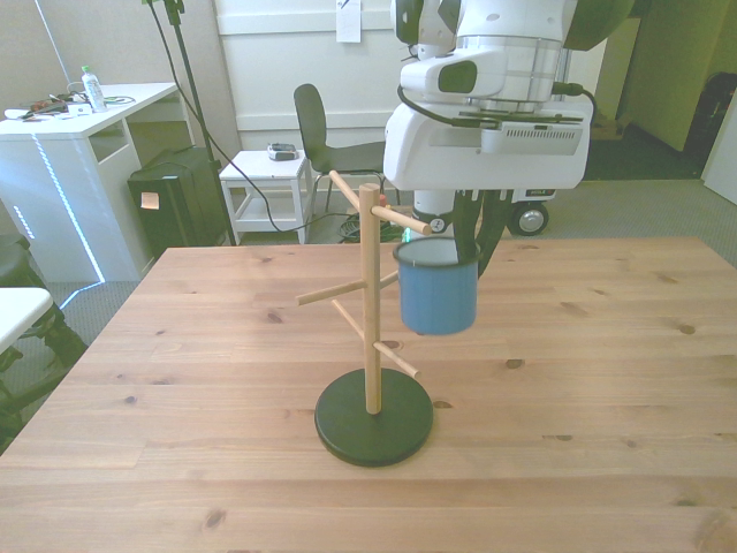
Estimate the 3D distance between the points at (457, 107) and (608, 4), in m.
0.181
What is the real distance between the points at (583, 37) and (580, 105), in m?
0.077
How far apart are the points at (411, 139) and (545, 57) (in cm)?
12.2
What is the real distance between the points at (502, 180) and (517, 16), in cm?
13.4
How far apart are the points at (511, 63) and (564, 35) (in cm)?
13.0
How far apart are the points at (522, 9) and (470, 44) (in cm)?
4.4
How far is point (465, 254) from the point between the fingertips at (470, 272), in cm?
2.9
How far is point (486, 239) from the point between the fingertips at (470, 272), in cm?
4.3
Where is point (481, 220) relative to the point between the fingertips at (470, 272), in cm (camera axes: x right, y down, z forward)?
0.3, -5.1, -3.6
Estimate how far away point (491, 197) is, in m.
0.437
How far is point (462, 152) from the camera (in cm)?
40.2
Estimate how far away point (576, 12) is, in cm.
41.6
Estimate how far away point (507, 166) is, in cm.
41.9
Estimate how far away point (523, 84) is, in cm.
36.4
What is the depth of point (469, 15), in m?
0.371
